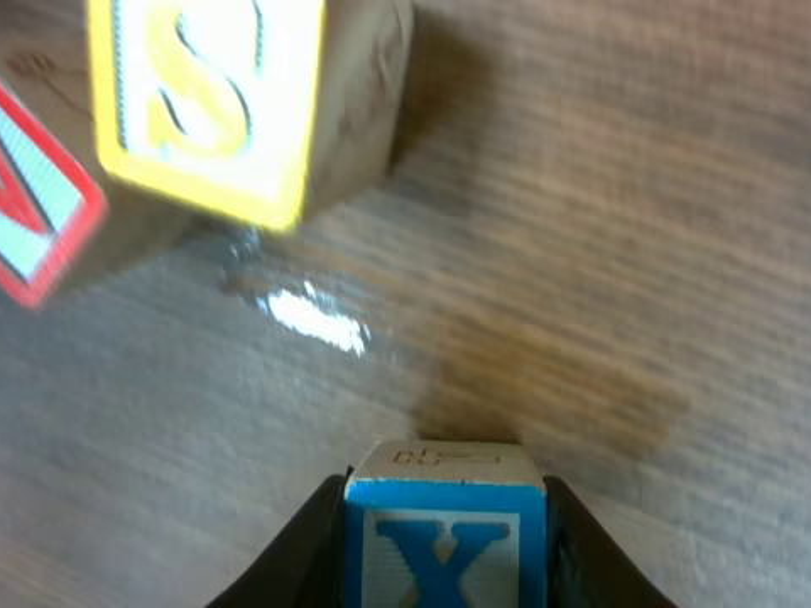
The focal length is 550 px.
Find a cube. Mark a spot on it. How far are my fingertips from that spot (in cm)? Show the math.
Where the fingertips would meet: pixel (446, 503), depth ≈ 9.5 cm
Cube: pixel (443, 499), depth ≈ 7.6 cm
Ahead = object depth - fingertip depth = 7.6 - 9.5 = -1.9 cm
Right of the fingertips ≈ 0.0 cm
Down from the fingertips ≈ -0.8 cm
Distance = √(ahead² + right² + down²) = √((-1.9)² + 0.0² + (-0.8)²) = 2.1 cm
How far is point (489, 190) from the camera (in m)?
0.09
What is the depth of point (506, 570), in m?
0.07
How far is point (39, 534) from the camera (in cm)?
16.6
